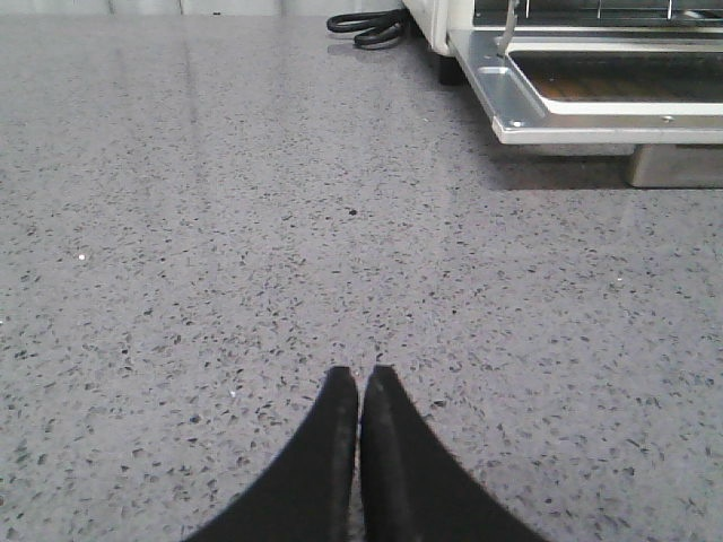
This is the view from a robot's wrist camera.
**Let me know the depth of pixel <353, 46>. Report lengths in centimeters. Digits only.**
49.7

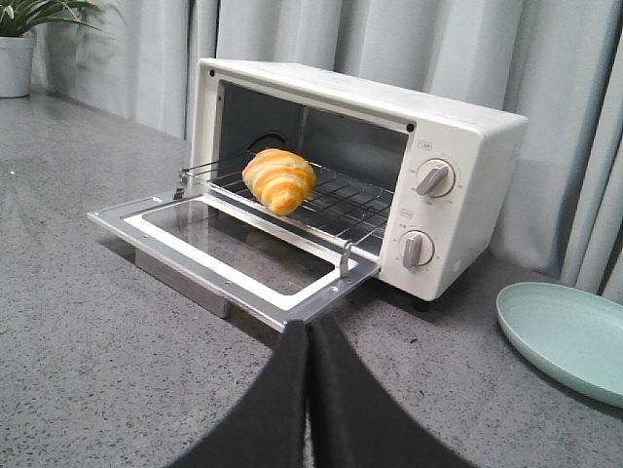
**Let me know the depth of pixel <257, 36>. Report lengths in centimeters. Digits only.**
85.2

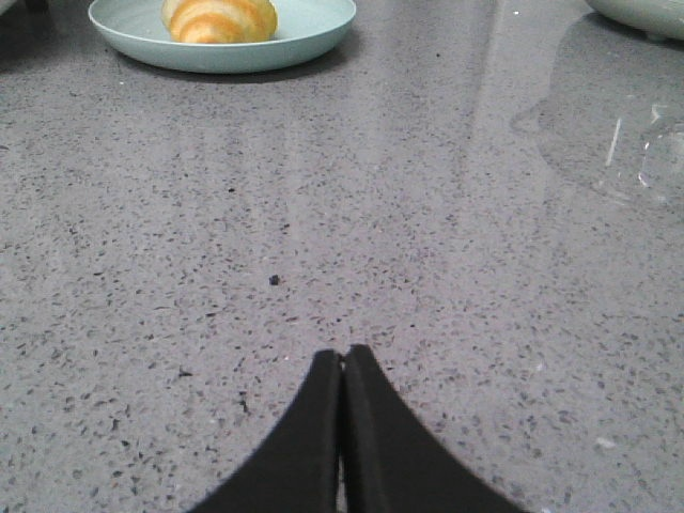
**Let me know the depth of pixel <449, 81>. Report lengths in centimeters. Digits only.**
37.1

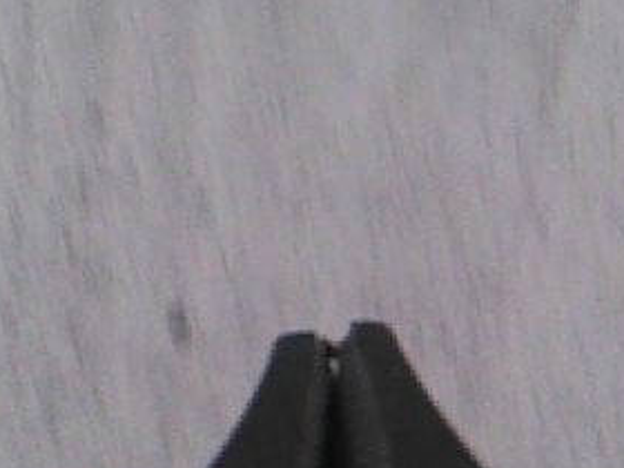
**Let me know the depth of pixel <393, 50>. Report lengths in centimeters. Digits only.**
29.6

